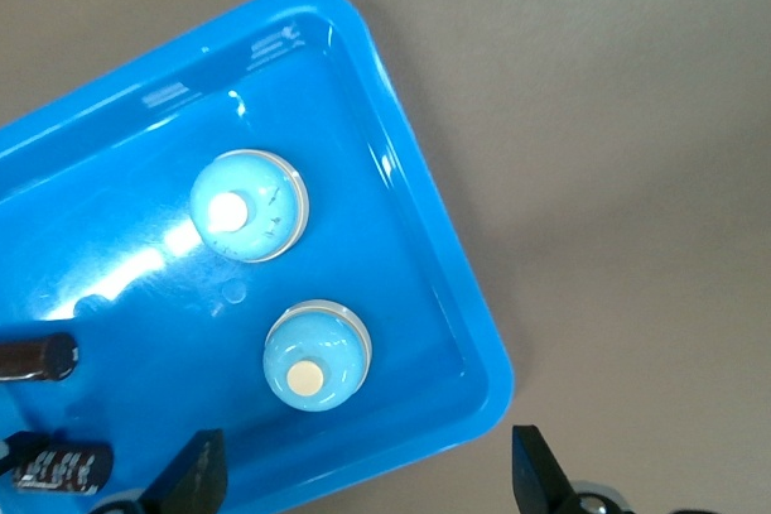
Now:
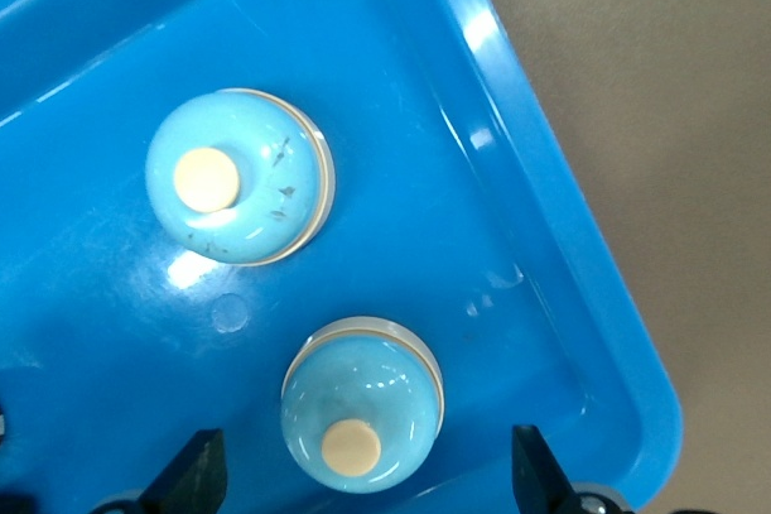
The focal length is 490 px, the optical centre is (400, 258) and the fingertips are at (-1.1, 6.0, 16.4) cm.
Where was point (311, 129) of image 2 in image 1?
[290, 172]
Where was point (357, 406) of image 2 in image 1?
[311, 354]
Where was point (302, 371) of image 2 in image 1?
[278, 332]
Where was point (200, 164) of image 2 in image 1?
[224, 201]
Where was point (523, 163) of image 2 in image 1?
[416, 202]
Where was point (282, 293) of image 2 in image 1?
[269, 280]
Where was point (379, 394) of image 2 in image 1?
[325, 348]
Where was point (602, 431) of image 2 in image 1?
[469, 385]
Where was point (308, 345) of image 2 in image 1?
[285, 315]
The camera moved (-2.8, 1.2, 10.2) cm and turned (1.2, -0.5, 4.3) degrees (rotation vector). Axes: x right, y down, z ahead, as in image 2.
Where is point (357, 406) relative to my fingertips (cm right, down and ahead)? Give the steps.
Match in image 1: (311, 354)
Lens distortion: small
With the camera's turn undone = (311, 354) rotated by (-1.2, 0.5, -4.3) degrees = (323, 371)
Shift in y = 371 − 406 = -35 px
Pixels from centre = 371 − 258 = 113 px
Depth = (focal length × move down − pixels from centre × move ahead) ÷ shift = (490 × 1.2 − 113 × 10.2) ÷ (-35) = (588 − 1152.6) ÷ (-35) = -564.6 ÷ (-35) = 16.1 cm
Right of the camera = (x − centre x) × depth ÷ focal length = (357 − 400) × 16.1 ÷ 490 = -1.4 cm
Down from the camera = (y − centre y) × depth ÷ focal length = (406 − 258) × 16.1 ÷ 490 = 4.9 cm
From the fingertips = (right, down, depth) − fingertips = (-1.4, 4.9, 16.1) − (-1.1, 6.0, 16.4) = (-0.3, -1.1, -0.3) cm
Between the fingers? maybe
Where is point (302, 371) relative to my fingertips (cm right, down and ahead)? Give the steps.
Match in image 1: (278, 332)
Lens distortion: small
With the camera's turn undone = (278, 332) rotated by (-1.2, 0.5, -4.3) degrees = (288, 351)
Shift in y = 351 − 371 = -20 px
Pixels from centre = 351 − 258 = 93 px
Depth = (focal length × move down − pixels from centre × move ahead) ÷ shift = (490 × 1.2 − 93 × 10.2) ÷ (-20) = (588 − 948.6) ÷ (-20) = -360.6 ÷ (-20) = 18.0 cm
Right of the camera = (x − centre x) × depth ÷ focal length = (302 − 400) × 18.0 ÷ 490 = -3.6 cm
Down from the camera = (y − centre y) × depth ÷ focal length = (371 − 258) × 18.0 ÷ 490 = 4.2 cm
From the fingertips = (right, down, depth) − fingertips = (-3.6, 4.2, 18.0) − (-1.1, 6.0, 16.4) = (-2.5, -1.8, 1.6) cm
Between the fingers? no
